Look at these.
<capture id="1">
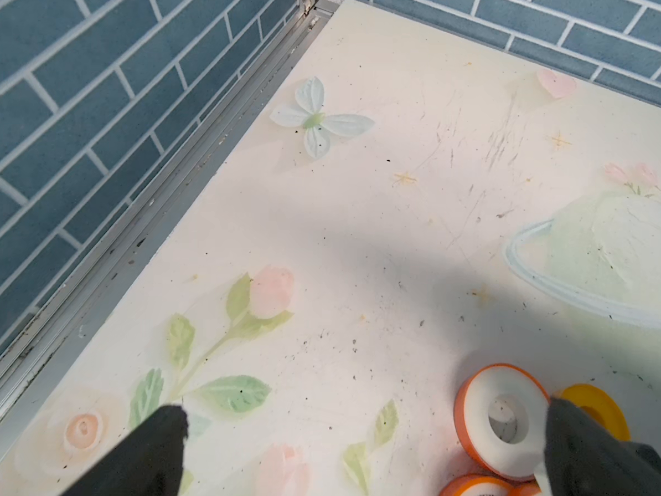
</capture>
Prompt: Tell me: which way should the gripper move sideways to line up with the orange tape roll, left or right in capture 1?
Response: Right

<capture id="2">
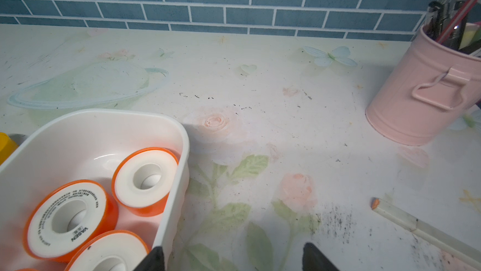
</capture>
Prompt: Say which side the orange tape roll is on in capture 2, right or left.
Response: Left

